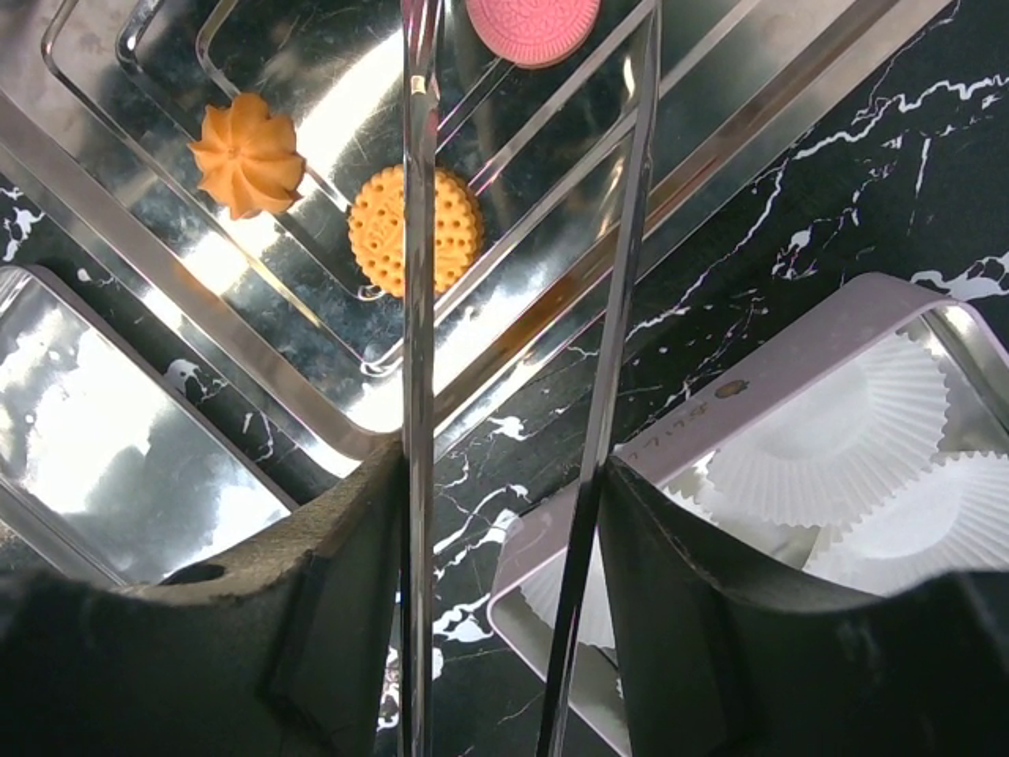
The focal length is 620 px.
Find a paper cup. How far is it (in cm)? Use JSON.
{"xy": [842, 445], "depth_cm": 23.2}
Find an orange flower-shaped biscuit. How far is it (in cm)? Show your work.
Pixel: (246, 156)
Edges: (201, 167), (296, 144)
Span in pixels = sqrt((296 - 201)^2 + (167 - 144)^2) = 98 px
Physical span ≈ 3.6 cm
Distance = focal length * physical span / span in pixels = 620 * 3.6 / 98 = 22.8 cm
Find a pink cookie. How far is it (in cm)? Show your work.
Pixel: (533, 32)
Edges: (478, 33), (588, 33)
Span in pixels = 588 - 478 = 110 px
Physical span ≈ 3.7 cm
Distance = focal length * physical span / span in pixels = 620 * 3.7 / 110 = 20.9 cm
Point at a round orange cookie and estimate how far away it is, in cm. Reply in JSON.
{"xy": [376, 213], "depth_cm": 22.5}
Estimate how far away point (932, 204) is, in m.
0.213
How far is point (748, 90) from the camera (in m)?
0.207
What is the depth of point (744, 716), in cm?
6.0
